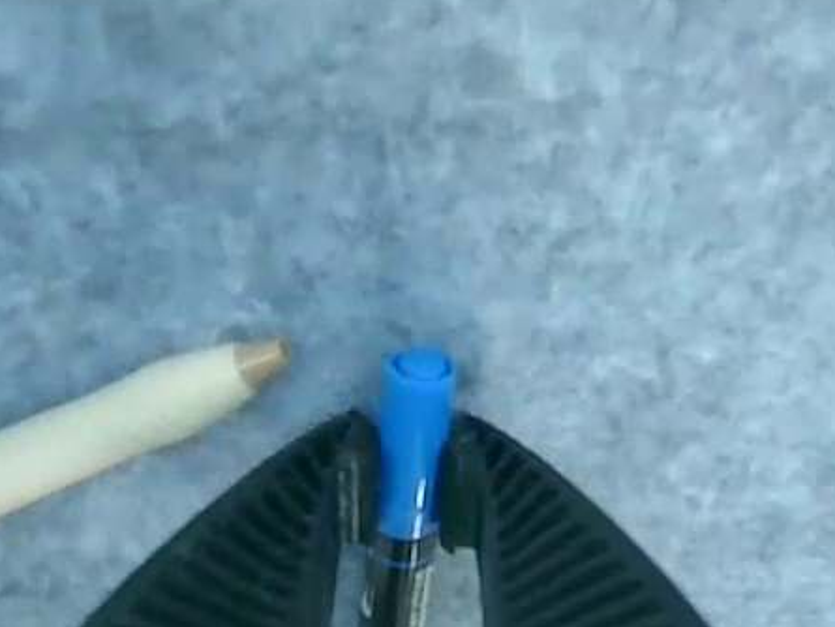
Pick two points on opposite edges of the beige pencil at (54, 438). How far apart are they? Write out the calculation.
Physical size ~ 1.1 cm
Edges: (44, 412), (74, 483)
Size in the image = sqrt((74 - 44)**2 + (483 - 412)**2) = 77 px
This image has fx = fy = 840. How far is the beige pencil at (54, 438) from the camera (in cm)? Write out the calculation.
Distance = focal length * physical size / size in the image = 840 * 1.1 / 77 = 12.0 cm
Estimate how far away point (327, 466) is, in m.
0.108
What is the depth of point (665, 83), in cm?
9.7
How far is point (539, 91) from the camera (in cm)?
9.7
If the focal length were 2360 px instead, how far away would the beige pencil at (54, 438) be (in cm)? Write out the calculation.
Distance = focal length * physical size / size in the image = 2360 * 1.1 / 77 = 33.7 cm
